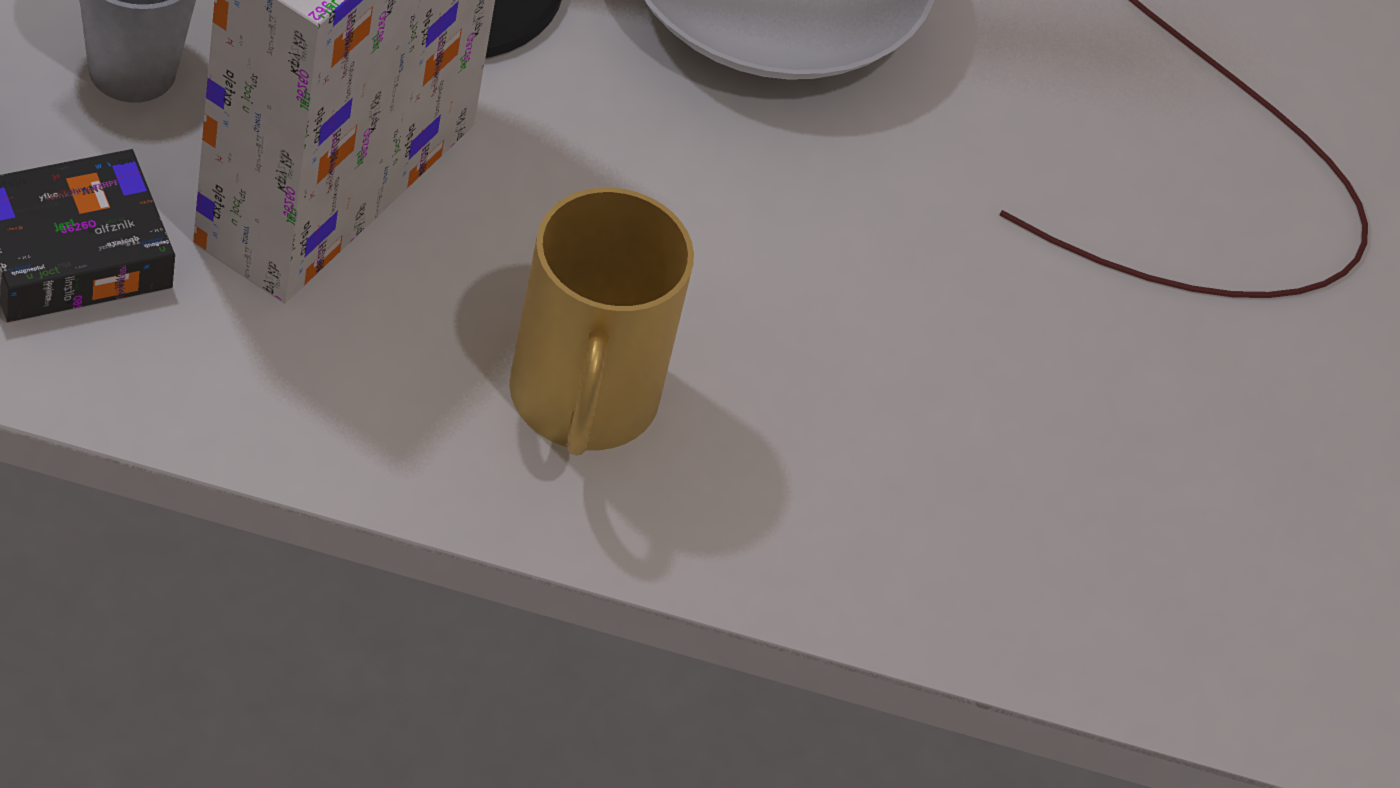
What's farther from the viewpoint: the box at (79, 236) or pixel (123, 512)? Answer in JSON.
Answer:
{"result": "pixel (123, 512)"}
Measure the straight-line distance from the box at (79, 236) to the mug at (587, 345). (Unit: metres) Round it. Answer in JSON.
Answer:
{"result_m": 0.3}
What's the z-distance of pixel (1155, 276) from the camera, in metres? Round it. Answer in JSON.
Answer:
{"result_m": 2.2}
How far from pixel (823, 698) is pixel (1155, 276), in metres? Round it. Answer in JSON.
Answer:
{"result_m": 0.8}
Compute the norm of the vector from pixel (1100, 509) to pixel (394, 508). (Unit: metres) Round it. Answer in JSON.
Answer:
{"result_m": 0.4}
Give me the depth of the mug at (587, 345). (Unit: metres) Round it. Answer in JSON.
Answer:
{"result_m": 2.0}
